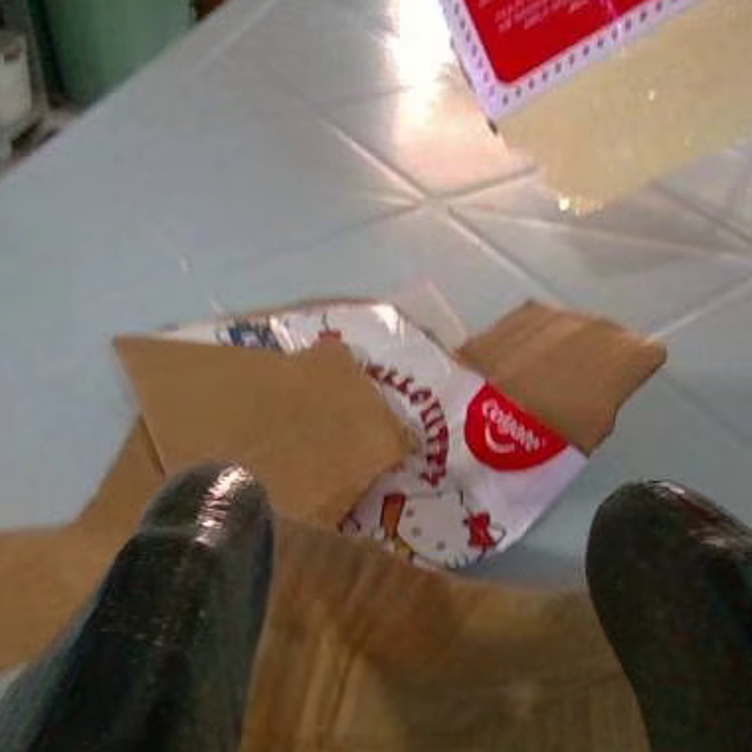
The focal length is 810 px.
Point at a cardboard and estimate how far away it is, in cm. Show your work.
Position in the image: (705, 105)
Edges: (652, 34), (722, 149)
Apparent span = √((722 - 652)² + (149 - 34)²) = 135 px
Actual span ≈ 3.2 cm
Depth = focal length × actual span / apparent span = 810 × 3.2 / 135 = 19.2 cm
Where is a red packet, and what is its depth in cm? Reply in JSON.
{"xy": [529, 26], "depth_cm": 20.2}
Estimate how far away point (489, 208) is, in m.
0.315
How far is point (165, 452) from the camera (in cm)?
18.6
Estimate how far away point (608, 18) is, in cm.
19.5
